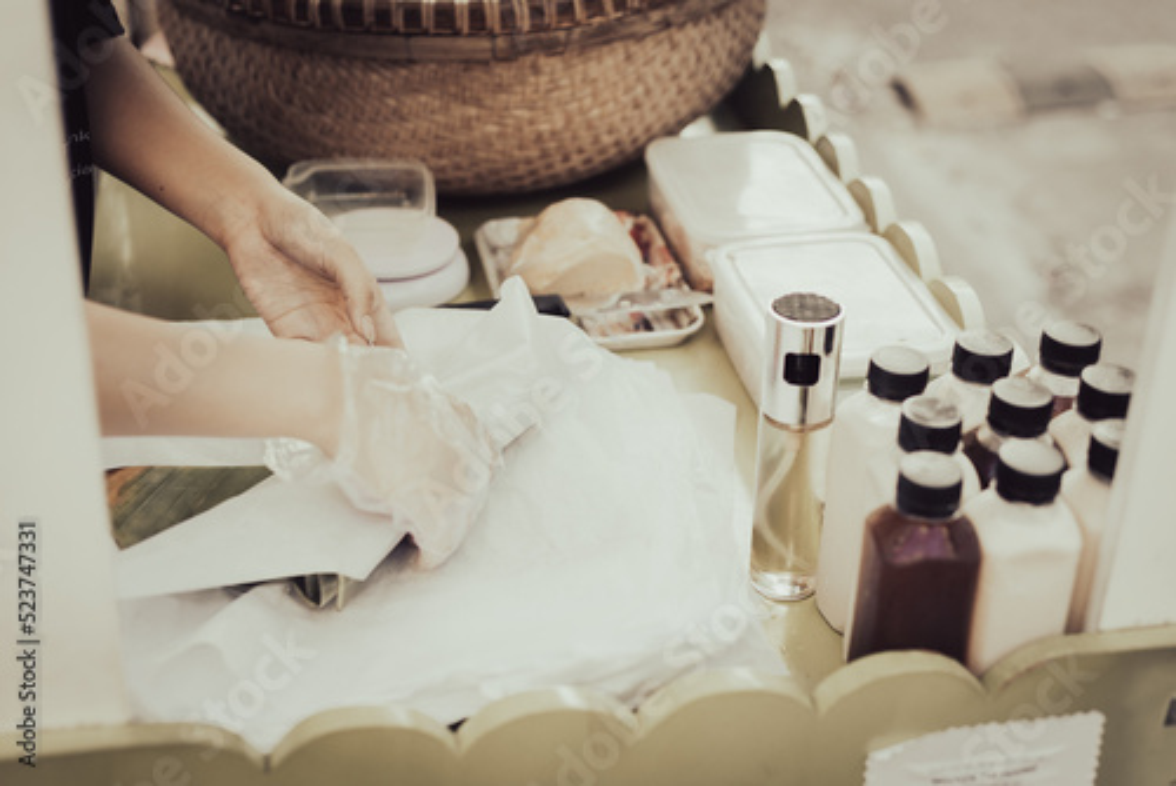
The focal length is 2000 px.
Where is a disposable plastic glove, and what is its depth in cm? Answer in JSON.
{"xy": [401, 450], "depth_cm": 110.8}
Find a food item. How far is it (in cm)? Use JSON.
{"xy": [577, 252], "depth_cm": 144.4}
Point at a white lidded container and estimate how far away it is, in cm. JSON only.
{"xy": [836, 278], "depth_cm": 144.1}
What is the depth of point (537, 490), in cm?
119.9
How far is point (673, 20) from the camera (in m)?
1.550
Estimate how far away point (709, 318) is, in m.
1.485
